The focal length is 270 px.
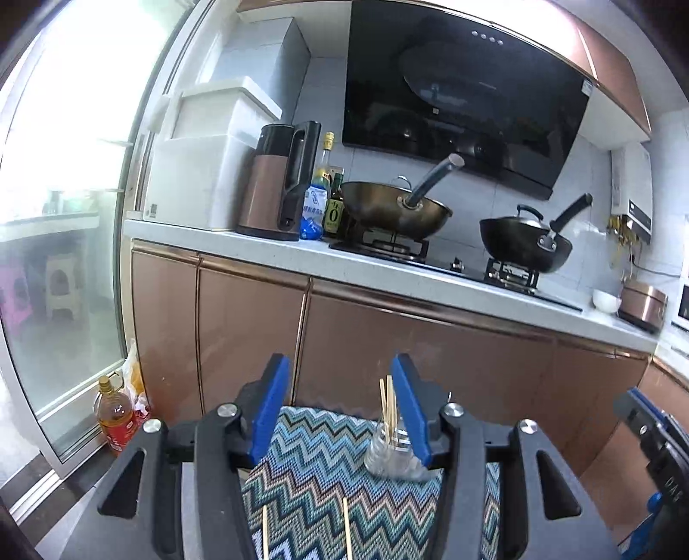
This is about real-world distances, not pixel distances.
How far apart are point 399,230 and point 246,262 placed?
1.339ft

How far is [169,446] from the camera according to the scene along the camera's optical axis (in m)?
0.061

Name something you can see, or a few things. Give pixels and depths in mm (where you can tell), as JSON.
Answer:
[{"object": "oil bottle", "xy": [114, 420]}, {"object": "cloth", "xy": [327, 470], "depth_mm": 386}]

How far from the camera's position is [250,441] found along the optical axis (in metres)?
0.068

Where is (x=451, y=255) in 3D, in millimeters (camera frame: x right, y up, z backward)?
(444, 141, -996)

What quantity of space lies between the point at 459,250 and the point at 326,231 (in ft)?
1.751

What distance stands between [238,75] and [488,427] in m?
1.055

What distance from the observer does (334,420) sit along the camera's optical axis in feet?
1.710

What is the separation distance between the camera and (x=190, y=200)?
495 millimetres

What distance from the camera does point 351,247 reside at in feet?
2.193

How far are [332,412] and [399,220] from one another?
0.490 m

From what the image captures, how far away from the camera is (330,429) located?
49.4cm

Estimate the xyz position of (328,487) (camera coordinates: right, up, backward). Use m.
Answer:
(-0.021, -0.325, -0.347)

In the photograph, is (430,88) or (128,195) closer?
(430,88)

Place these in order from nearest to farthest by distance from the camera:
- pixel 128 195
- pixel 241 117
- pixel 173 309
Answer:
pixel 241 117 < pixel 173 309 < pixel 128 195

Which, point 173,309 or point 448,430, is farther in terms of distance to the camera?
point 173,309

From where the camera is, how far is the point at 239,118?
48.2 cm

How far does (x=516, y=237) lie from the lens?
0.589 metres
